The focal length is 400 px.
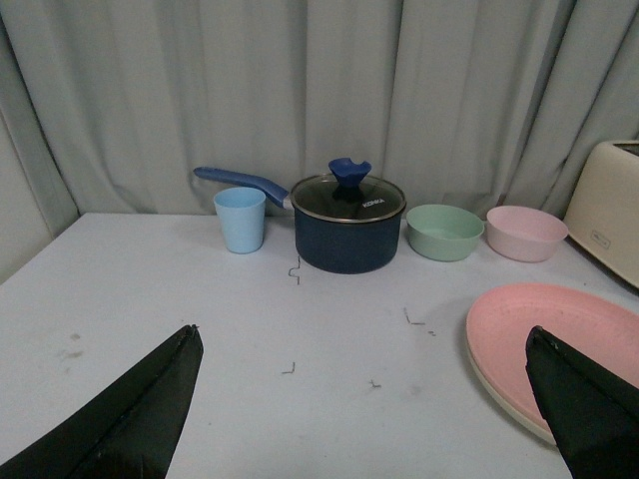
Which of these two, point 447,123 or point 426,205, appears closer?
point 447,123

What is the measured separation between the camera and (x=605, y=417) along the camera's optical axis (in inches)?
2.98

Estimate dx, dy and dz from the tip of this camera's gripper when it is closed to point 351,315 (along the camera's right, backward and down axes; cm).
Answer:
(3.2, -39.6, 6.7)

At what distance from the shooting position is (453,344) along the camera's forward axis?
454 millimetres

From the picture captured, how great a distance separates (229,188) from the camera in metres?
0.679

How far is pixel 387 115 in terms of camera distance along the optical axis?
0.604 metres

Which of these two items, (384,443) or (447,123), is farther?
(447,123)

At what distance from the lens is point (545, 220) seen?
2.182 ft

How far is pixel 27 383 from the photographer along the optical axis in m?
0.403

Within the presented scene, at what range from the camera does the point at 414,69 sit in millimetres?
552

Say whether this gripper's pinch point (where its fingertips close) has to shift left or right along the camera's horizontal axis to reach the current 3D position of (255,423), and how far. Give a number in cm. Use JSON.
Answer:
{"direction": "left", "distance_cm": 6.8}

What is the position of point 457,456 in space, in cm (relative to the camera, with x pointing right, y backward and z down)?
(11.9, -33.8, 18.1)

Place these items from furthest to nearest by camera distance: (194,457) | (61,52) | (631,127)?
(631,127), (61,52), (194,457)

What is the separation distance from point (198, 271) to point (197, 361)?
1.637 ft

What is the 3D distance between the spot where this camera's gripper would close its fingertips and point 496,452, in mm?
321

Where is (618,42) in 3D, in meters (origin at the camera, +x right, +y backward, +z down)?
(0.408, -0.539, -0.277)

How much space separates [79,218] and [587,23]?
85.5 cm

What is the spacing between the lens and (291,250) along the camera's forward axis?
633 mm

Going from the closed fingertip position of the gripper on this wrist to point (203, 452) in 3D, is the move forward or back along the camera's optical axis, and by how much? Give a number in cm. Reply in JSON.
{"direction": "forward", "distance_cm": 23.9}

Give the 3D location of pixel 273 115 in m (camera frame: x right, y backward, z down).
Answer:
(-0.070, -0.604, -0.197)

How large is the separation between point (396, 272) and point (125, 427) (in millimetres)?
536

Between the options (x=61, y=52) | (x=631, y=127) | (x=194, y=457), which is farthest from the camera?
(x=631, y=127)

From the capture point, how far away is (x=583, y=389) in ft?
0.264

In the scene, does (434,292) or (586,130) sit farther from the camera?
(586,130)

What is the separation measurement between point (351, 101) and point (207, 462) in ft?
1.614

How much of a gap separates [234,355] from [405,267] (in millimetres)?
286

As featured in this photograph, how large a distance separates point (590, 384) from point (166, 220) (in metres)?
0.725
